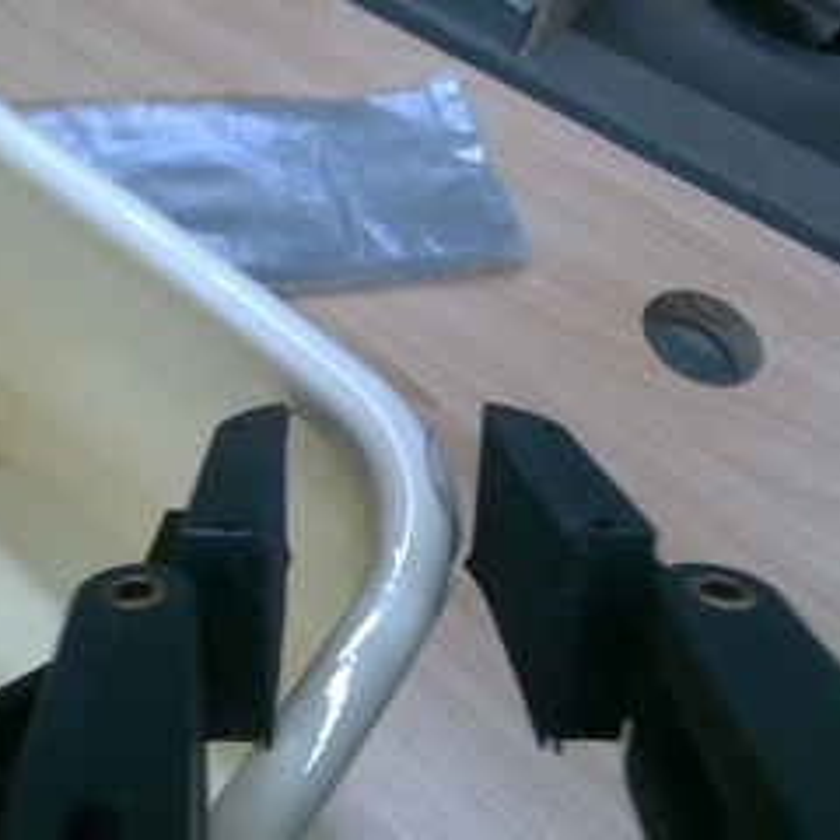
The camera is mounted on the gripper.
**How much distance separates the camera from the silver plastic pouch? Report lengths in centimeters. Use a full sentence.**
By my estimate, the silver plastic pouch is 31.8 cm from the camera.

